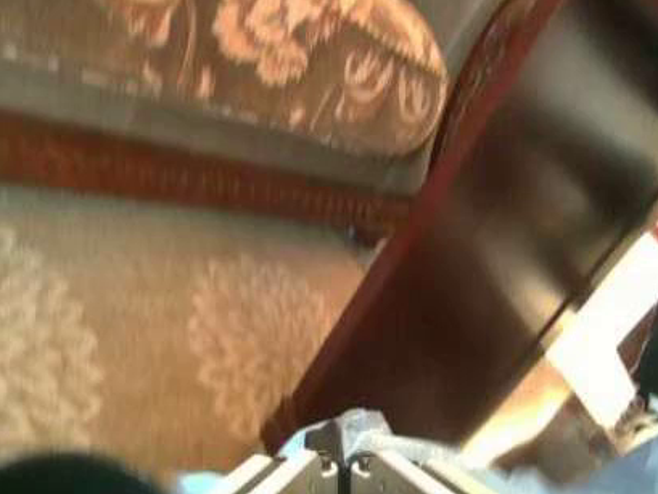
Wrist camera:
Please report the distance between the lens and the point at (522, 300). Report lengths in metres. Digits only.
1.122
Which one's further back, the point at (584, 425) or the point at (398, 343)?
point at (584, 425)
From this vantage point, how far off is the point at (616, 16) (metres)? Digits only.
0.686
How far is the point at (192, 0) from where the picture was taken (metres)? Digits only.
0.669
